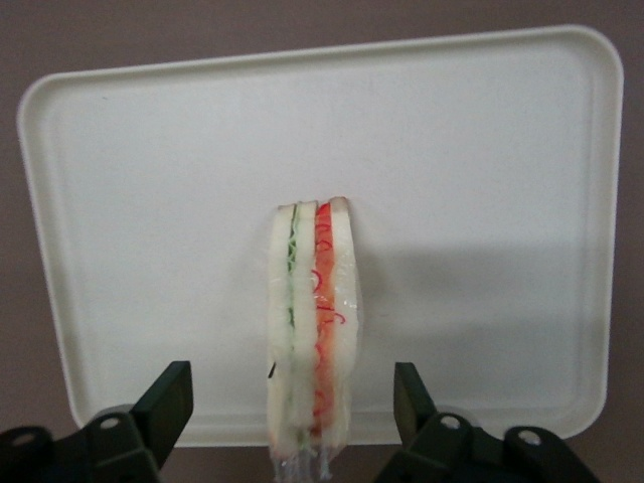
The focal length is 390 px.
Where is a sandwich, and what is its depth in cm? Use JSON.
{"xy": [311, 332], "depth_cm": 19.9}
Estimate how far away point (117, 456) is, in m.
0.090
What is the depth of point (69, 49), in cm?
25.5
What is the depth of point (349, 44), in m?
0.243
